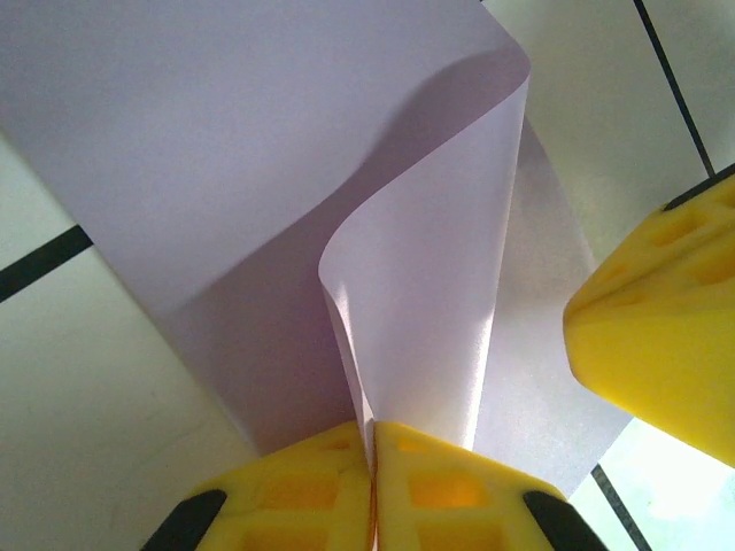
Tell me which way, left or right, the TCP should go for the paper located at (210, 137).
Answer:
left
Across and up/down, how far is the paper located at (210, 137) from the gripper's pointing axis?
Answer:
30 mm to the left; 59 mm up
